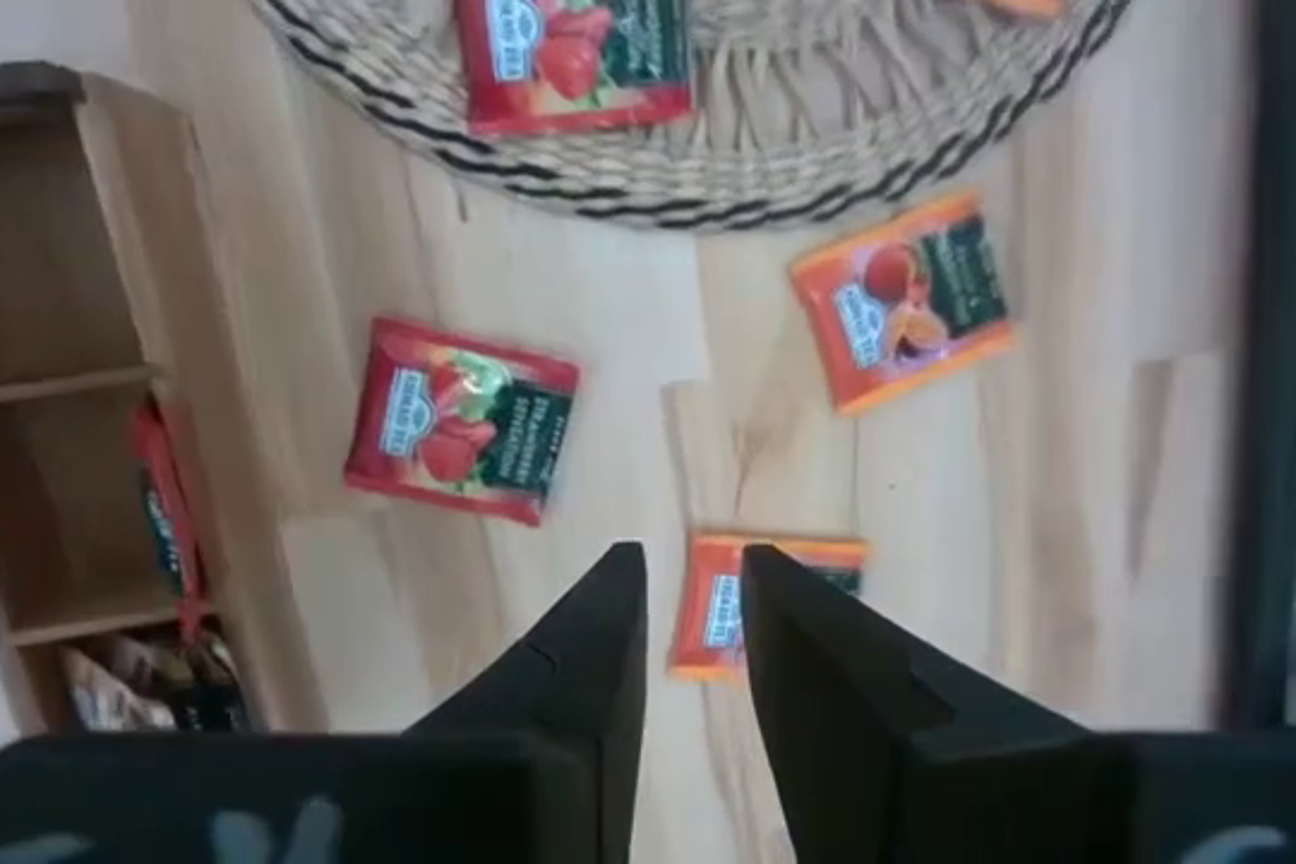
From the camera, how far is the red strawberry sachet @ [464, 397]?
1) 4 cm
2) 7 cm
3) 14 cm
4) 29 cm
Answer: 4) 29 cm
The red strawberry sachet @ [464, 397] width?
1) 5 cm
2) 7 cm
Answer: 2) 7 cm
